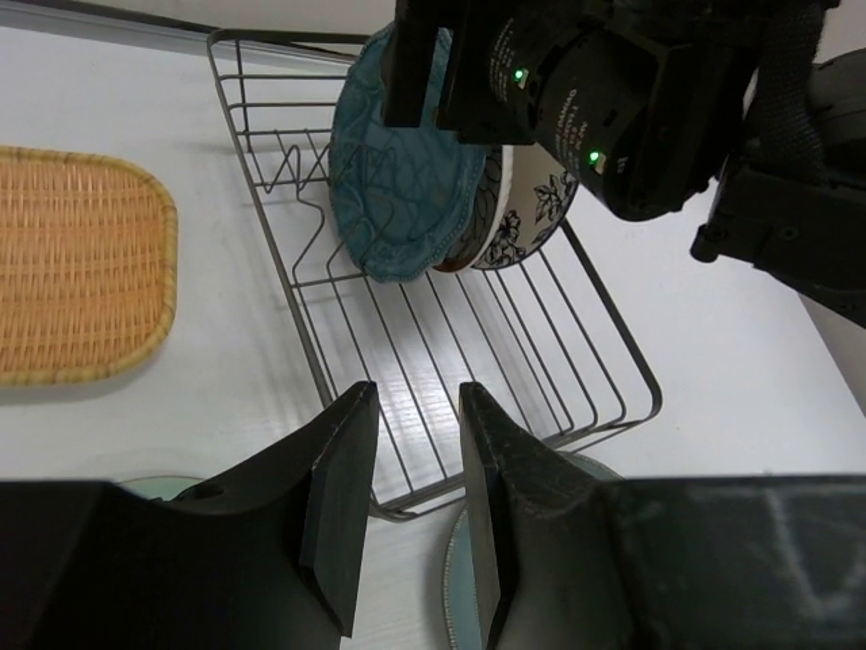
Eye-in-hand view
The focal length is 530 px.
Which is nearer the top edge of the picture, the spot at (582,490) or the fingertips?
the fingertips
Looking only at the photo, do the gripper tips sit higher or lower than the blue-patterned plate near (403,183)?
lower
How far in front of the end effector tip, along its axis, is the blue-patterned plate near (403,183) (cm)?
28.4cm
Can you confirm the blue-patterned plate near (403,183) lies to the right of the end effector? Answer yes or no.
no
